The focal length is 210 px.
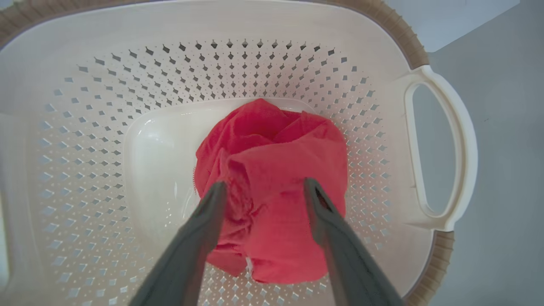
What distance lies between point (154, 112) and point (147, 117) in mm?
11

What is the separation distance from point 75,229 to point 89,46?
143 mm

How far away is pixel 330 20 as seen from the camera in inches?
5.23

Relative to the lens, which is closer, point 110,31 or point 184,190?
point 110,31

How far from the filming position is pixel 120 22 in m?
0.116

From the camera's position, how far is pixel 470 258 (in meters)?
0.277

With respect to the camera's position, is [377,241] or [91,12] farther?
[377,241]

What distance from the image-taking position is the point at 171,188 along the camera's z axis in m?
0.226

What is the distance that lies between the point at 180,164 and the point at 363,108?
0.191m

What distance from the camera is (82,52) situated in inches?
4.87

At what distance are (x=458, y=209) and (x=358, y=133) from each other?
0.088m

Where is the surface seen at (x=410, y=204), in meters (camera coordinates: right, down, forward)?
(0.098, 0.039, 0.143)

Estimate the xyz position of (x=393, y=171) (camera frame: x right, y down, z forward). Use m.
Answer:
(0.092, 0.017, 0.154)

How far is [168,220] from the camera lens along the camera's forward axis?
22.3 centimetres

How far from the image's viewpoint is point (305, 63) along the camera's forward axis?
177 mm

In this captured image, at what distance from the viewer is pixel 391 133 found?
0.498 feet

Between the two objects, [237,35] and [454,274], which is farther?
[454,274]
